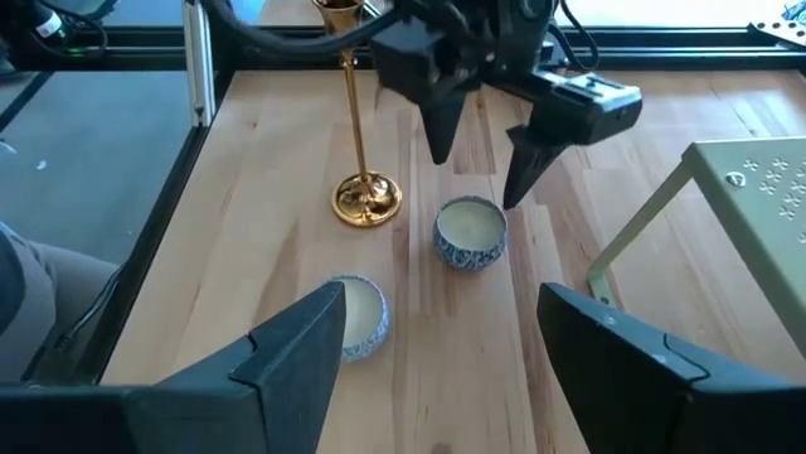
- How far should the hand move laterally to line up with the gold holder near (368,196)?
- 5.2 cm left
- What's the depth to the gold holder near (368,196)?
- 38.4 cm
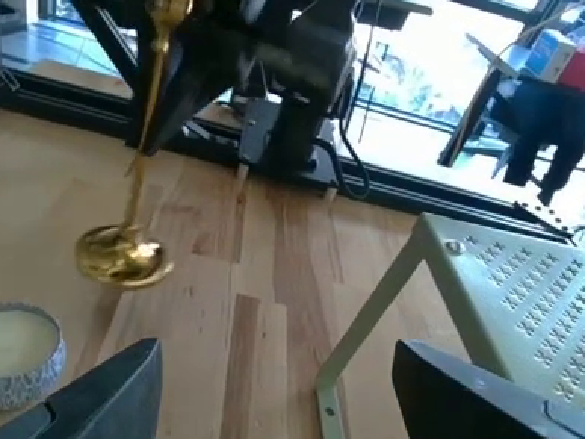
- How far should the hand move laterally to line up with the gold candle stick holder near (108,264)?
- 11.5 cm left
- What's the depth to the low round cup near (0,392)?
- 26.1 cm
